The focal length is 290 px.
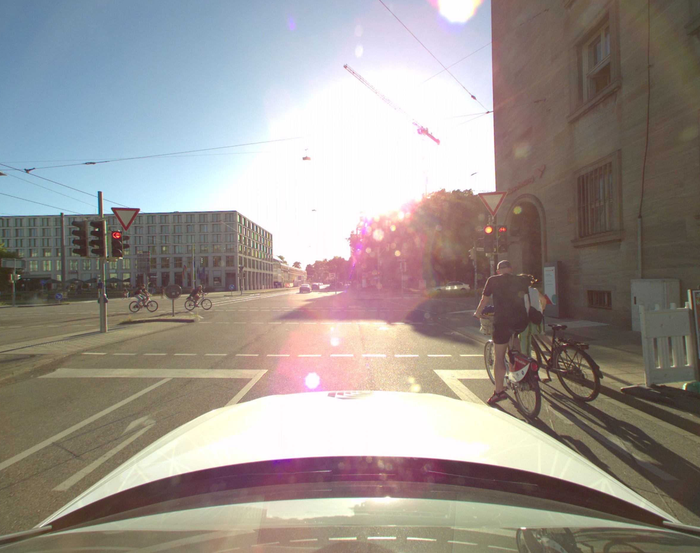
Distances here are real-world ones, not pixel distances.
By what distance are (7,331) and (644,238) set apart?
67.3ft

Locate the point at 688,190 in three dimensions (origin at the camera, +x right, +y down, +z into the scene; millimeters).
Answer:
(7400, -1865, 6421)

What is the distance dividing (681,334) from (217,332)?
10228 millimetres

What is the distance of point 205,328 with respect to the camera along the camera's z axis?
9868 millimetres

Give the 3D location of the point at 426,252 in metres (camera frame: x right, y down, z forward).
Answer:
(11.14, -3.47, 42.47)

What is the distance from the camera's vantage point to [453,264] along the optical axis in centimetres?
4930

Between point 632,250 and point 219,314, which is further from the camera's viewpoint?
point 219,314

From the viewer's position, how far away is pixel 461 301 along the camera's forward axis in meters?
20.9

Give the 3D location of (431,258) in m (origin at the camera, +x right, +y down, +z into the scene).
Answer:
(11.69, -2.52, 41.94)

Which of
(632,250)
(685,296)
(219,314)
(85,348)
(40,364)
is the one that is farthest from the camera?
(219,314)

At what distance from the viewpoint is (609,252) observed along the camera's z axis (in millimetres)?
8346

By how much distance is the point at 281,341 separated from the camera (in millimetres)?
7818

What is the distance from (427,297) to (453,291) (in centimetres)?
356

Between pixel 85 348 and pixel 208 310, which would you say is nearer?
pixel 85 348

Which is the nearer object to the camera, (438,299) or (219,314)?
(219,314)

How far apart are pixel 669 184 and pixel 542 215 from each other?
4.33m

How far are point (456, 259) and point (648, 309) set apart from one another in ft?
134

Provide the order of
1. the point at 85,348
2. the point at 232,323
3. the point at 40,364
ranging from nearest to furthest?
the point at 40,364 → the point at 85,348 → the point at 232,323

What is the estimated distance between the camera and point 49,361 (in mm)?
5673

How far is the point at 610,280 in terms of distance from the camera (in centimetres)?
831

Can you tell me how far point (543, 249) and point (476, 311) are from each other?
8.97m

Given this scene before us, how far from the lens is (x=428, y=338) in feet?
26.5

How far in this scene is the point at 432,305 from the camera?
60.6 ft
